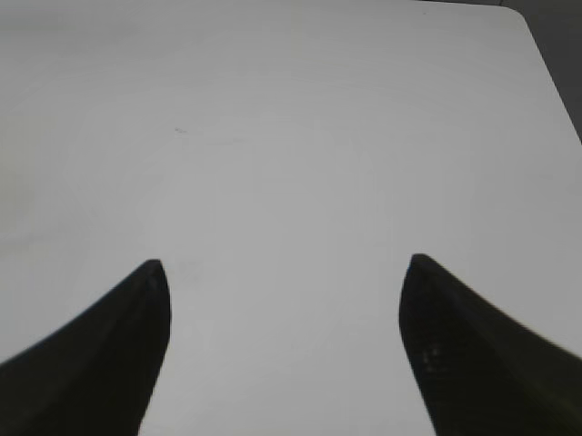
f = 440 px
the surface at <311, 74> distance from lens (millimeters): 510
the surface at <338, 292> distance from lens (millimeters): 341
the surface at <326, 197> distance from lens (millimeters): 398
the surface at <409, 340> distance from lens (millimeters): 114
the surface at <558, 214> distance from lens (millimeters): 394
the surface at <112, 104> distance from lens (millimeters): 466
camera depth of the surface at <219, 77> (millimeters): 500
